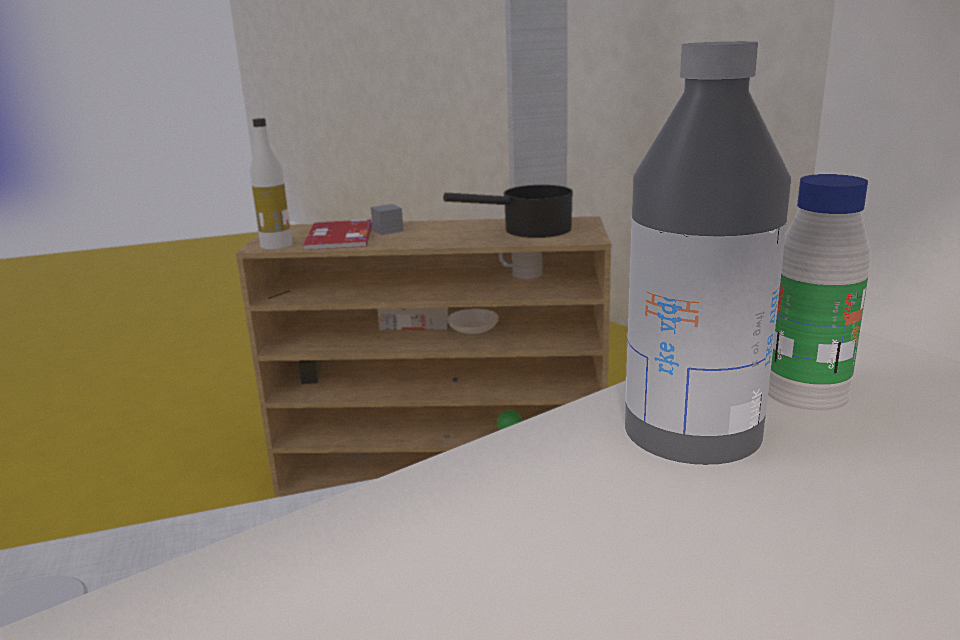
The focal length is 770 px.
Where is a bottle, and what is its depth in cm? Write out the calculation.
Location: (706, 267)
Endpoints: (699, 464), (717, 42)
Span in the image = √((717 - 699)² + (464 - 42)²) = 422 px
Real span ≈ 18.1 cm
Distance from the camera = focal length · real span / span in the image = 770 · 18.1 / 422 = 33.0 cm
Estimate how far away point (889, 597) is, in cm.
26.9
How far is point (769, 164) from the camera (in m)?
0.31
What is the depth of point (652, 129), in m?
2.76
